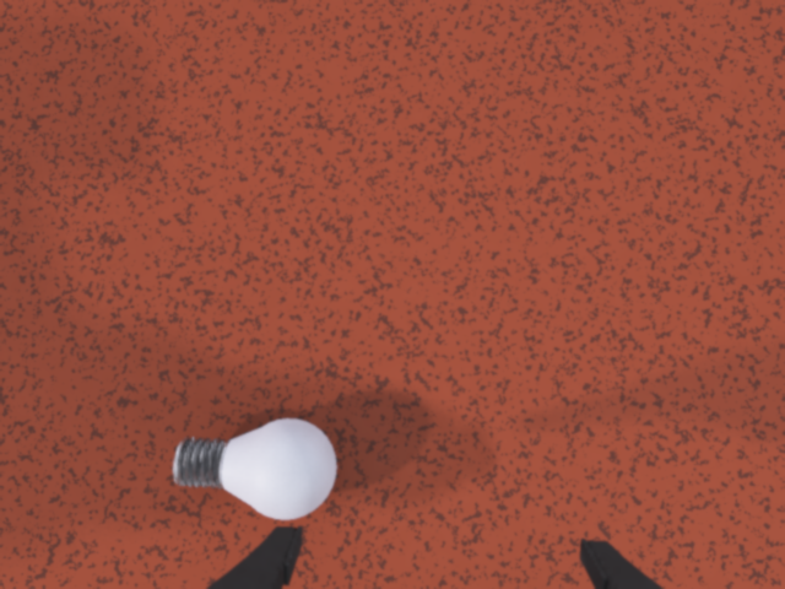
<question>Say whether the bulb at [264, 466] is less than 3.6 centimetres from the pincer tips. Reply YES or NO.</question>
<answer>NO</answer>
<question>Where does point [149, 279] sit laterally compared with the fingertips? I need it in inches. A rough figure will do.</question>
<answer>4 inches left</answer>
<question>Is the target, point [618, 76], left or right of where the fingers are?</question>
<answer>right</answer>
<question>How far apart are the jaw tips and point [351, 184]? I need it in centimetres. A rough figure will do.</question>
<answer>11 centimetres</answer>
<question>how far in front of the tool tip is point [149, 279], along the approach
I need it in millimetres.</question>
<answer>64 millimetres</answer>
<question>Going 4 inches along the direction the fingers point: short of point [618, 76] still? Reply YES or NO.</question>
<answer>NO</answer>
